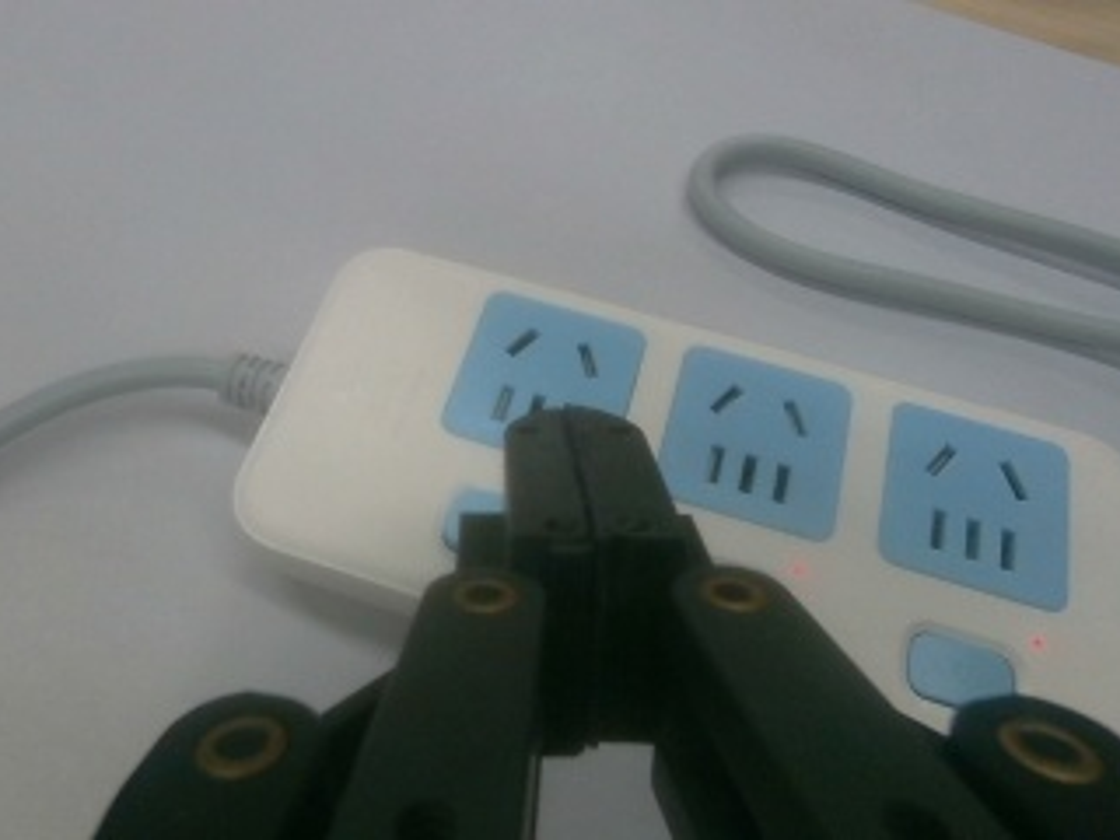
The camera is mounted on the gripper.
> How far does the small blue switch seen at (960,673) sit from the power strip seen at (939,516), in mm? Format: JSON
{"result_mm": 28}
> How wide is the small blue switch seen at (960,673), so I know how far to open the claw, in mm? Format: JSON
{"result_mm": 11}
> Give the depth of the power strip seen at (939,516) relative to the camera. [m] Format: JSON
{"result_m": 0.140}
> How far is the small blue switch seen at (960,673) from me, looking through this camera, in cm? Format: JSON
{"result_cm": 12.9}
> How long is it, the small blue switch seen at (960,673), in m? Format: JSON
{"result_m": 0.018}
